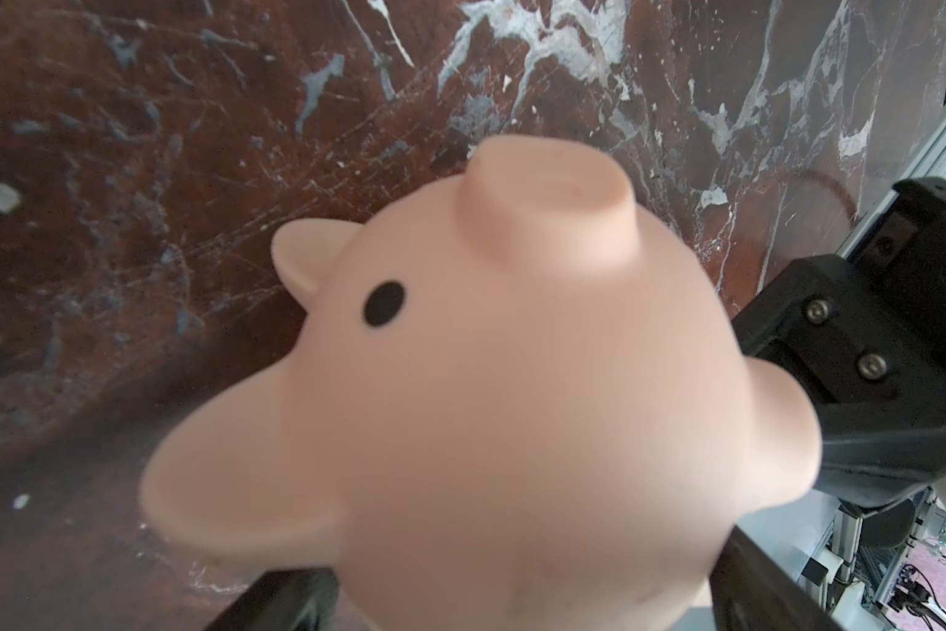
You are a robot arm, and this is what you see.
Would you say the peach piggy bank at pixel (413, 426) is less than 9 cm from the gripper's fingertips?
yes
